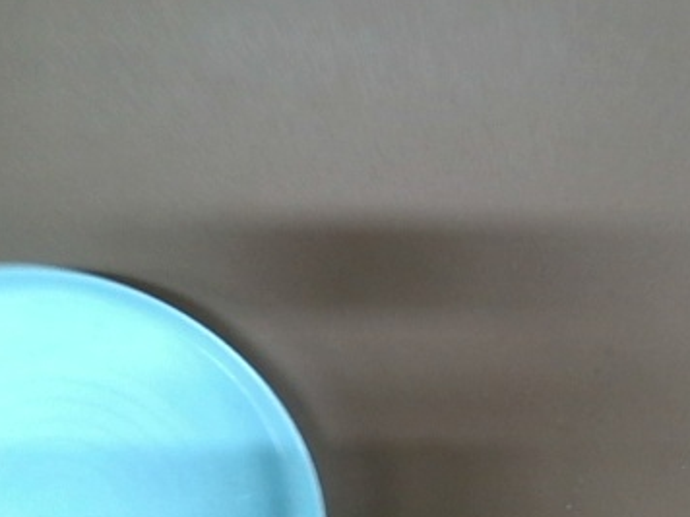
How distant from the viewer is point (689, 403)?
0.250 metres

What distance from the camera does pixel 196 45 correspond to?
238 mm

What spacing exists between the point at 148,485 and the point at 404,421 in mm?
91

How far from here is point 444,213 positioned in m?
0.243

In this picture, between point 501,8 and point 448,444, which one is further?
point 448,444

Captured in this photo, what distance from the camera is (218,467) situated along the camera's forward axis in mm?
257

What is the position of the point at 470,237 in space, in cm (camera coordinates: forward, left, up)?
(24.4, -4.1, 0.7)

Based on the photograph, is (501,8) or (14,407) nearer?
(501,8)

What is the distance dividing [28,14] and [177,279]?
9.1cm

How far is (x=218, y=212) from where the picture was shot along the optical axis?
245 mm

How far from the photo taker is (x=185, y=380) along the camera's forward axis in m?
0.253

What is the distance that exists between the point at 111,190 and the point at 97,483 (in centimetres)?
10.0

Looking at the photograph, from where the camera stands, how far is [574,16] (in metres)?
0.233

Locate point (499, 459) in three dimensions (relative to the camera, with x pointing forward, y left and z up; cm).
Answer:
(25.4, -5.4, -7.0)

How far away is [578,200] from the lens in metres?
0.241

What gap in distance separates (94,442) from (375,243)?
11.7cm

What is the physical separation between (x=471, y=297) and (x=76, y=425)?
0.459ft

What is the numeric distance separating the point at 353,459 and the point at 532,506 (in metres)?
0.066

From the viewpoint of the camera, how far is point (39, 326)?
0.251m

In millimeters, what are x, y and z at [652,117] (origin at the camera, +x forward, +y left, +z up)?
(237, -98, 45)
